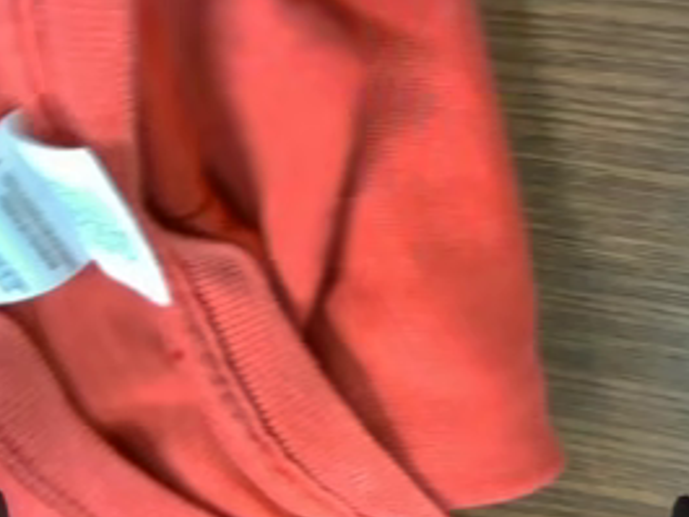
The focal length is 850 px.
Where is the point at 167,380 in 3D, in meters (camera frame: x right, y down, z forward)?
(-0.034, 0.023, 0.162)

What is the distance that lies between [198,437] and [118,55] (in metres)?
0.077

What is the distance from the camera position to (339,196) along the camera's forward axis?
143 millimetres

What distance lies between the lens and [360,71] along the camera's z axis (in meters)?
0.131

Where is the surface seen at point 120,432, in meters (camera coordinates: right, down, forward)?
(-0.043, 0.034, 0.165)

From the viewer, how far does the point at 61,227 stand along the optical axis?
144mm

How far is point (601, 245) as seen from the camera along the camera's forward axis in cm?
16.5

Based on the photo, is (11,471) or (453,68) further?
(11,471)

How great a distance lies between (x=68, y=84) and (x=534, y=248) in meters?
0.093

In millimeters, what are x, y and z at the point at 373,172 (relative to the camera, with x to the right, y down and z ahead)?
(5, -14, 141)

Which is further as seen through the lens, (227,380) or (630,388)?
(630,388)

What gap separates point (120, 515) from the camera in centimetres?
16.8

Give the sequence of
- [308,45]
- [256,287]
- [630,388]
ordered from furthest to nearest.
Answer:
[630,388] > [256,287] > [308,45]

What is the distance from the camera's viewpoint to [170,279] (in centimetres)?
15.2

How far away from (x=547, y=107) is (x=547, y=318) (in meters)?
0.046

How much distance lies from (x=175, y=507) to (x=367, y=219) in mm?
69

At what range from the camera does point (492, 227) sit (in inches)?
5.87

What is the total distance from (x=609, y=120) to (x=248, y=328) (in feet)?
0.249

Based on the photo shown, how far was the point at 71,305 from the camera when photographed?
0.161m

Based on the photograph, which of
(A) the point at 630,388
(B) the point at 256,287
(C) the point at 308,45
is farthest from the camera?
(A) the point at 630,388

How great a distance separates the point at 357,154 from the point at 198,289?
3.9 centimetres

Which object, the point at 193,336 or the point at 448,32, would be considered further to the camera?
the point at 193,336

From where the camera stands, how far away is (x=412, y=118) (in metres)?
0.138
